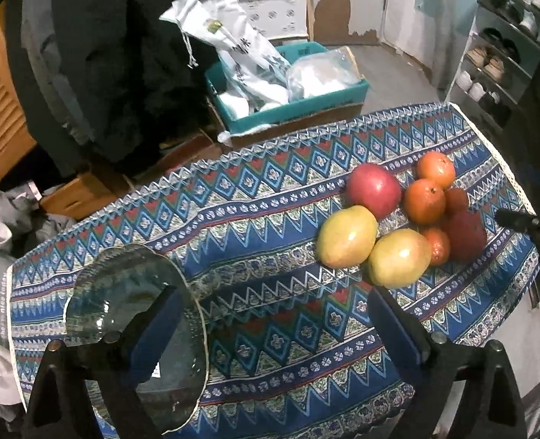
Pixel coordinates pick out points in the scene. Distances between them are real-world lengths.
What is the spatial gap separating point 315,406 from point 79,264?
0.403 metres

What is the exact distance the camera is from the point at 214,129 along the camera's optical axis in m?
0.682

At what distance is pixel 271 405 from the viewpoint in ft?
0.583

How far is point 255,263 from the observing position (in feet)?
0.867

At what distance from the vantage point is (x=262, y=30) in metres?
0.517

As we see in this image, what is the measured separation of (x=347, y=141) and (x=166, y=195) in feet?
0.939

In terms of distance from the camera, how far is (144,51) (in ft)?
1.218

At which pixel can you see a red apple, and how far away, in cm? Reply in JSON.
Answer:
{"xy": [372, 189], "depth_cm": 25.0}

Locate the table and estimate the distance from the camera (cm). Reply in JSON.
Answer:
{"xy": [276, 208], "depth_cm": 30.6}

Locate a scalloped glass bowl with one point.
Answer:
(122,300)

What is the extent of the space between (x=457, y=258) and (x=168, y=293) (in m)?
0.333

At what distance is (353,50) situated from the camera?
4.129 ft

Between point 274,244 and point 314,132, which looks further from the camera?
point 314,132

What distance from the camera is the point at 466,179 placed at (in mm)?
312

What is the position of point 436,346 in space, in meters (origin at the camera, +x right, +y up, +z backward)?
(0.057, -0.044, -0.057)

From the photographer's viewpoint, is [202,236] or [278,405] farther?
[202,236]

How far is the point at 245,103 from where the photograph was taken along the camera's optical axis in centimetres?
48.7

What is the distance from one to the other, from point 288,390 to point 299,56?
76.5 cm

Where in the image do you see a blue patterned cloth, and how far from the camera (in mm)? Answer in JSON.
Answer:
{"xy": [283, 331], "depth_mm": 227}

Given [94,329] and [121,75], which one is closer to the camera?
[94,329]

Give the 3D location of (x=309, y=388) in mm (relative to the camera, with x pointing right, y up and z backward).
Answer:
(40, -174, -194)
